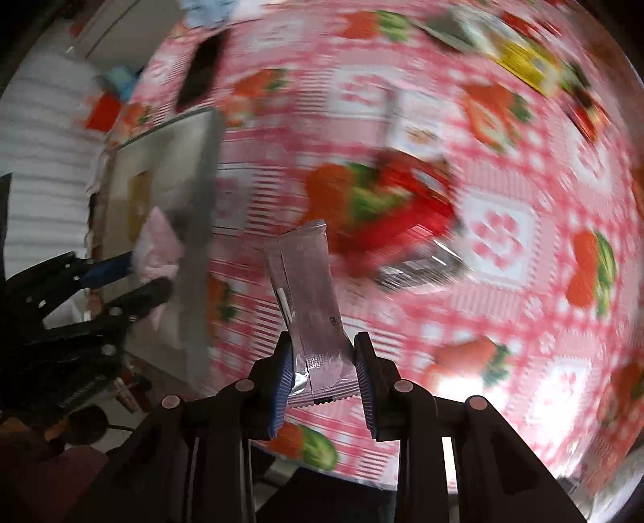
Of the point at (459, 302) and the point at (166, 377), which has the smaller depth? the point at (459, 302)
In this image, which is closer: the point at (117, 289) or the point at (285, 180)? the point at (285, 180)
Estimate the camera's range to the point at (502, 198). 15.7 cm
Is the point at (244, 274) farther from the camera than the point at (469, 331)? yes
